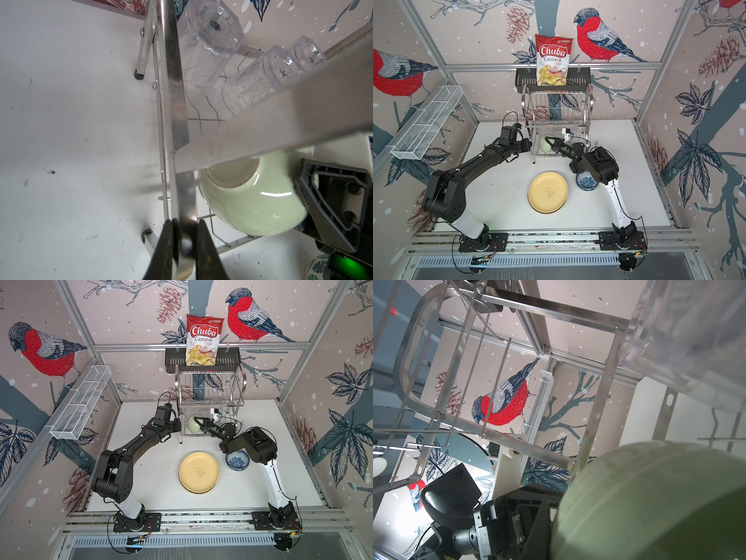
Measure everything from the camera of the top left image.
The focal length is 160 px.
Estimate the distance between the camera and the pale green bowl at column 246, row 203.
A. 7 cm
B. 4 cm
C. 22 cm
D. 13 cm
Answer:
D
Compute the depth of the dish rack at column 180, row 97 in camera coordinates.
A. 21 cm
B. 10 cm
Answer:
B
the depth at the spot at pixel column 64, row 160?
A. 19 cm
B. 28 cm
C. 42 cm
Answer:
A
